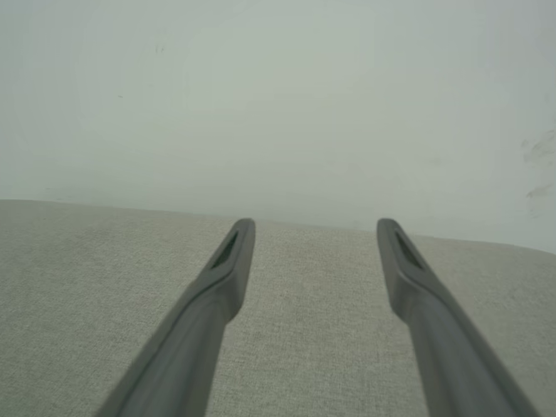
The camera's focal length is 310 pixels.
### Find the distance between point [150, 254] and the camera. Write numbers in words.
thirty-nine centimetres

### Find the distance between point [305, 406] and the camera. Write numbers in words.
twenty-two centimetres

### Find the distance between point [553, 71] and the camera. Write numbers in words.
forty-six centimetres

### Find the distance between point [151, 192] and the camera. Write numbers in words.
seventy-four centimetres

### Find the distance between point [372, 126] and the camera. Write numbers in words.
fifty-seven centimetres

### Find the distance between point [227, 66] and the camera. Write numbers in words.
fifty-nine centimetres

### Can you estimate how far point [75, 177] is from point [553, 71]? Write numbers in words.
one hundred one centimetres

